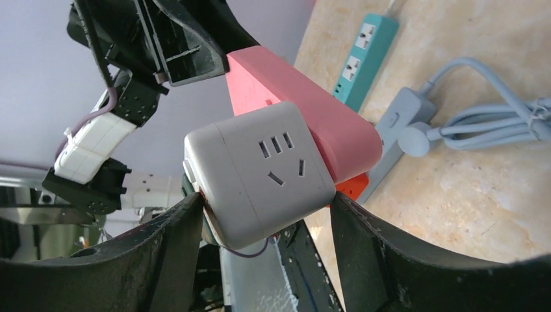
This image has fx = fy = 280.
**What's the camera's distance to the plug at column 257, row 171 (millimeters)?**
Roughly 124 mm from the viewpoint.

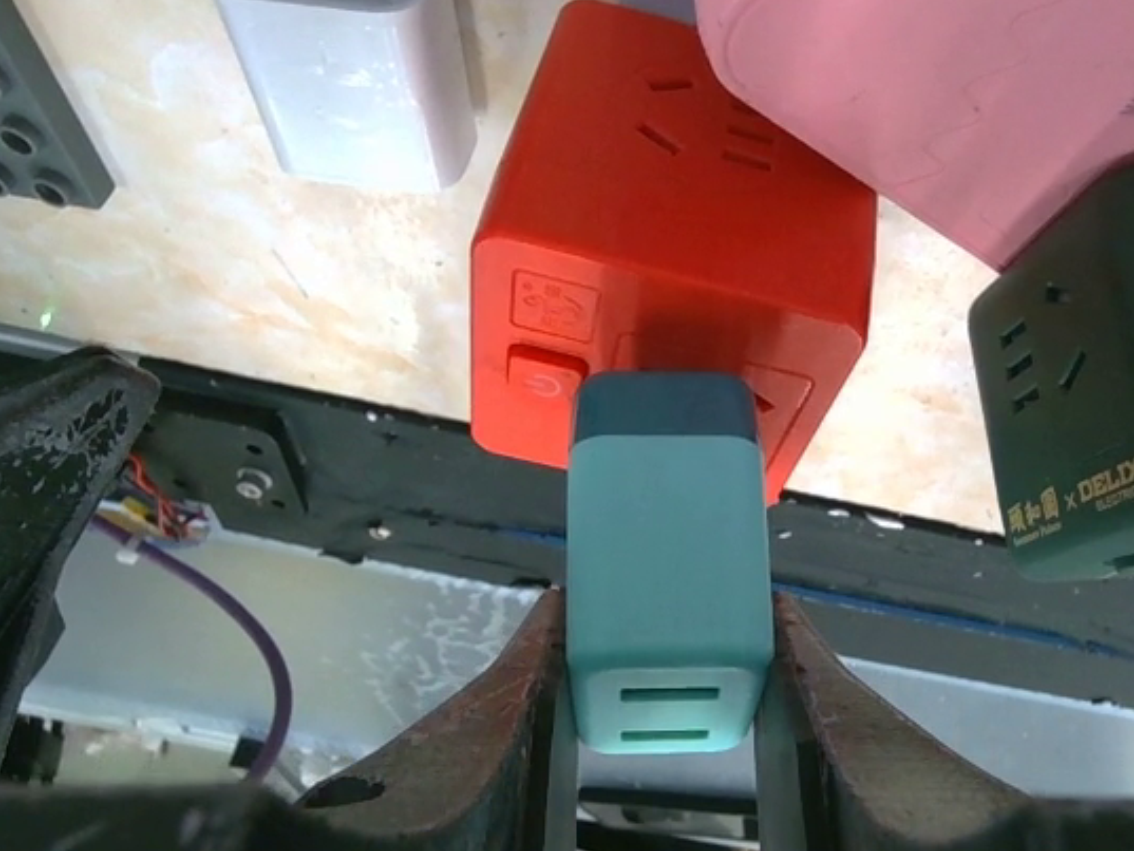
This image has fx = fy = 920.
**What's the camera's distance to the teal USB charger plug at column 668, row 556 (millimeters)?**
Roughly 116 mm from the viewpoint.

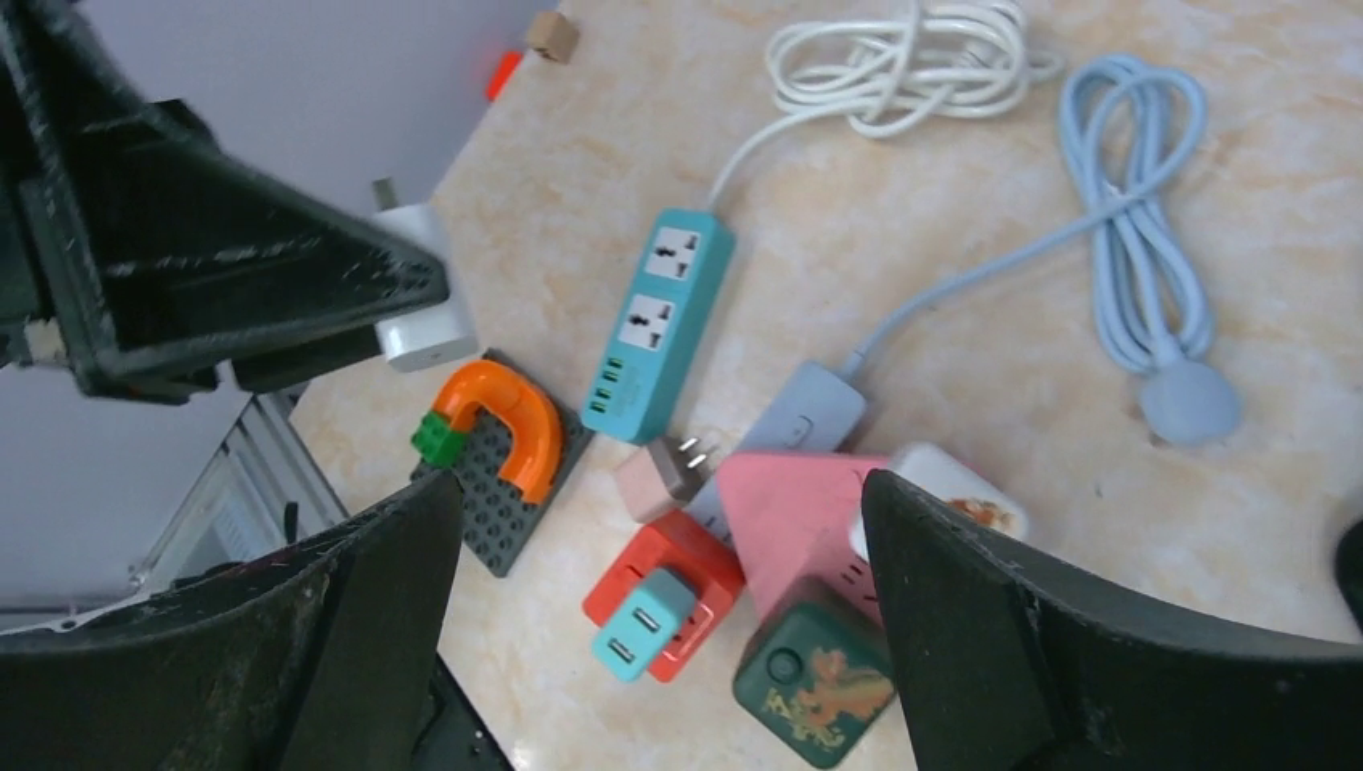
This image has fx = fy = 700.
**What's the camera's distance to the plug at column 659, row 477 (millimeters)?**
Roughly 429 mm from the viewpoint.

